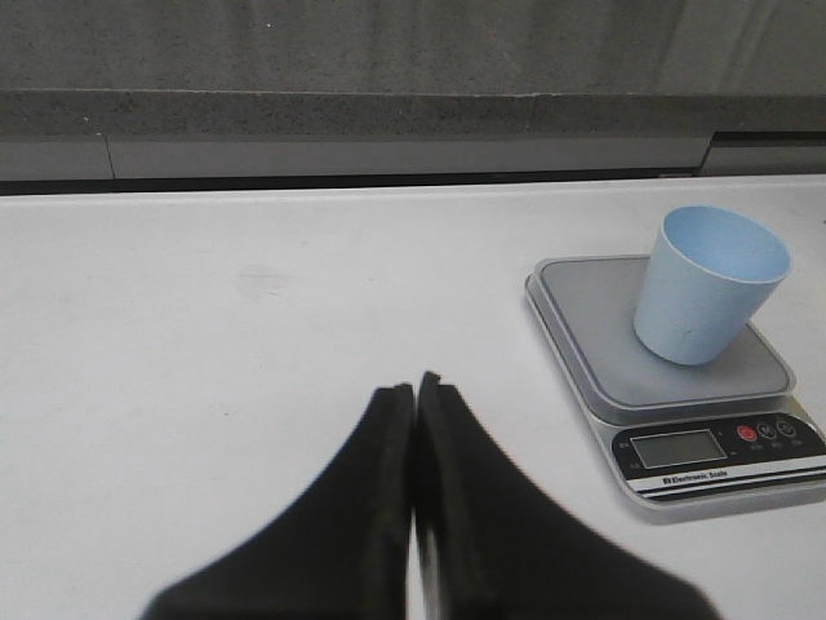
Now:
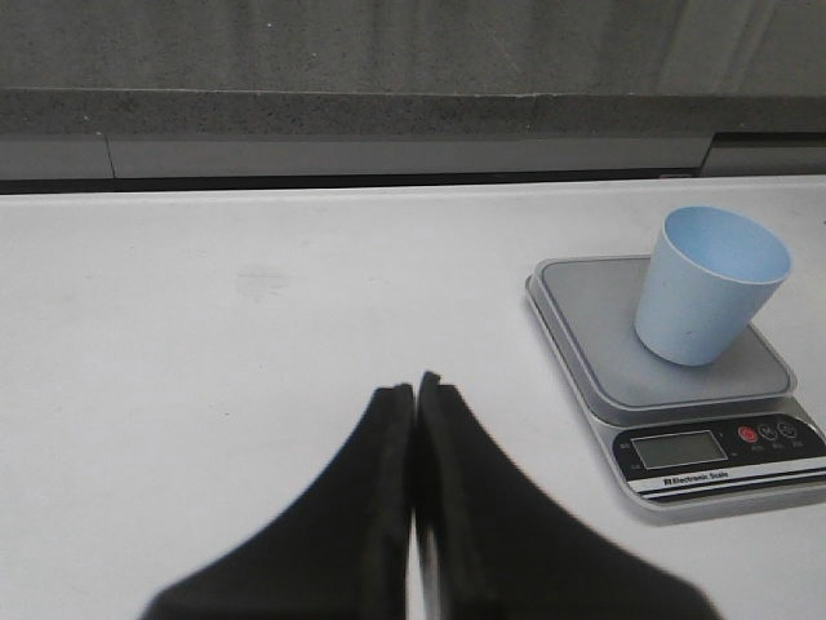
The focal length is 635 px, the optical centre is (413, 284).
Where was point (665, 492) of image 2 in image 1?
[664, 491]
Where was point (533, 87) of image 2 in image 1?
[533, 87]
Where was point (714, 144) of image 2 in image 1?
[713, 143]
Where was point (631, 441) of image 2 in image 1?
[631, 440]
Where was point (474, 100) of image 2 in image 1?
[473, 100]
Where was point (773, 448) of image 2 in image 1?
[772, 447]
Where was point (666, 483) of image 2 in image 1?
[665, 482]
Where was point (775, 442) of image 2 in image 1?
[774, 441]
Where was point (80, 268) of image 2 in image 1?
[80, 268]
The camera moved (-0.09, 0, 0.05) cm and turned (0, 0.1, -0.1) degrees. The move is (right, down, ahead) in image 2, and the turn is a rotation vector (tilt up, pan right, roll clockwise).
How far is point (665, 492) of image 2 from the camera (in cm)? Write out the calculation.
Match in image 1: (664, 491)
Lens distortion: small
Without the rotation = (664, 491) rotated by (0, -0.1, 0.1) degrees = (662, 491)
Shift in x = 662 - 665 = -3 px, too small to triangulate
Estimated depth: about 36.0 cm
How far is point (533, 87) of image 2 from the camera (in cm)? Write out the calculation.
Match in image 1: (533, 87)
Lens distortion: small
Without the rotation = (533, 87) rotated by (0, -0.1, 0.1) degrees = (532, 87)
Shift in x = 532 - 533 = -1 px, too small to triangulate
Estimated depth: about 56.5 cm
